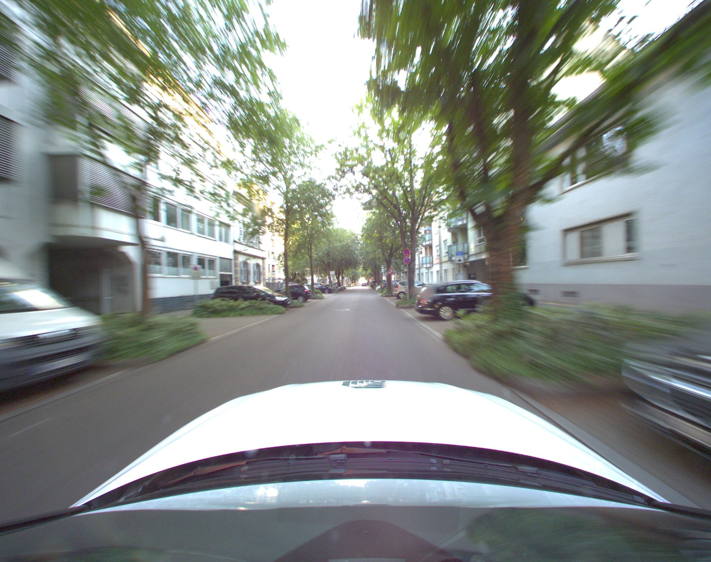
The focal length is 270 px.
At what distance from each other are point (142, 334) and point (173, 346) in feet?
2.18

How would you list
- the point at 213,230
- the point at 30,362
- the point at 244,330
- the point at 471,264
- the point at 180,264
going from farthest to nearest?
the point at 471,264
the point at 213,230
the point at 180,264
the point at 244,330
the point at 30,362

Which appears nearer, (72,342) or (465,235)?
(72,342)

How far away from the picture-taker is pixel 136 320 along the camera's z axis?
7.28 m

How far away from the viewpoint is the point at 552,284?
12.3 meters

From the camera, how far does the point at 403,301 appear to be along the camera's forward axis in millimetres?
15447

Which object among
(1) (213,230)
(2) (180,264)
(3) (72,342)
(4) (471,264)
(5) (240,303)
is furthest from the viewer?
(4) (471,264)

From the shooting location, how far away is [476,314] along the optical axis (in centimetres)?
576

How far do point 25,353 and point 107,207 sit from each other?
9.51 m

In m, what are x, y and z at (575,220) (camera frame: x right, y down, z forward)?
(8.77, -2.36, 10.85)

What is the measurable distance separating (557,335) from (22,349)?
770 cm

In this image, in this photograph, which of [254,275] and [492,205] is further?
[254,275]

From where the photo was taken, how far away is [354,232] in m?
51.2

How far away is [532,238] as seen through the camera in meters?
13.7

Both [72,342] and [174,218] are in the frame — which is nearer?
[72,342]

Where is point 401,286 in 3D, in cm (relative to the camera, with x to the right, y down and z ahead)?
(355, 65, 2318)

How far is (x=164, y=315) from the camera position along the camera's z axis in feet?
23.0

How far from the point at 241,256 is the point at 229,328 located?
1690 centimetres

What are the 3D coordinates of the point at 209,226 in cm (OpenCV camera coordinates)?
(-1130, -391, 1987)

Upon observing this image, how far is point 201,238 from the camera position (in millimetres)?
18549

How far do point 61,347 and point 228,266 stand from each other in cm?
1962

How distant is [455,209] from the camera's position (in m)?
5.59

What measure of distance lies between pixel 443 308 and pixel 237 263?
19.5 m
